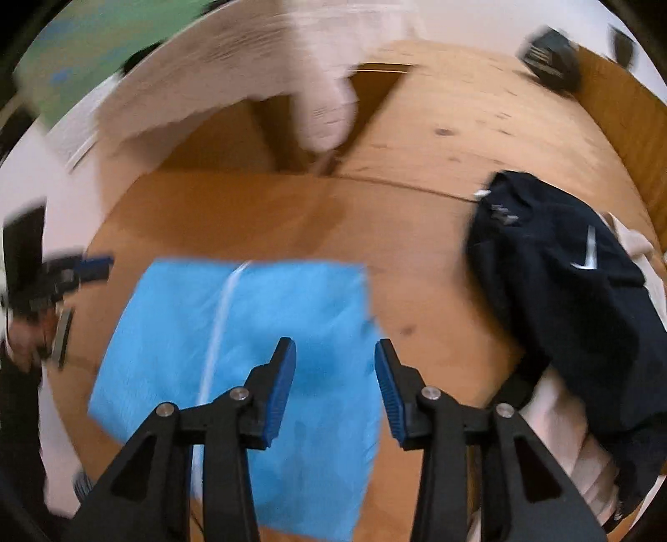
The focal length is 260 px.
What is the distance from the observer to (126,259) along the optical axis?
1.226ft

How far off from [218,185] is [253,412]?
42.6 centimetres

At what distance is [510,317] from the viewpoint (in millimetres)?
207

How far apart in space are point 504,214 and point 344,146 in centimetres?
28.1

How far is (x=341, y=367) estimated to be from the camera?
22.2 cm

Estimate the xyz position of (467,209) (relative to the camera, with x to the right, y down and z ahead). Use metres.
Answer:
(0.180, -0.090, 0.300)

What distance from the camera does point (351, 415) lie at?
205 millimetres

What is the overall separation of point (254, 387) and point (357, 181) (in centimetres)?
32.5

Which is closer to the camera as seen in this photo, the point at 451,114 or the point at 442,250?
the point at 442,250

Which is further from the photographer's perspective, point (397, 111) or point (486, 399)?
point (397, 111)

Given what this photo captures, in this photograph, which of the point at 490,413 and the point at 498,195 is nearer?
the point at 490,413

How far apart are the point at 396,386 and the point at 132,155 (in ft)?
3.001

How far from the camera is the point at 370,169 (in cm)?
36.2

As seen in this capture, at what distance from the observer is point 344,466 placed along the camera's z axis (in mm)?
183

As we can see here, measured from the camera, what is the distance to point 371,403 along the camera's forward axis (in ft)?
0.687

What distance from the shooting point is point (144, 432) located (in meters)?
0.055

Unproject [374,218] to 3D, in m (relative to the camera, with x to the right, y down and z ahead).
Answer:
(0.055, -0.073, 0.316)
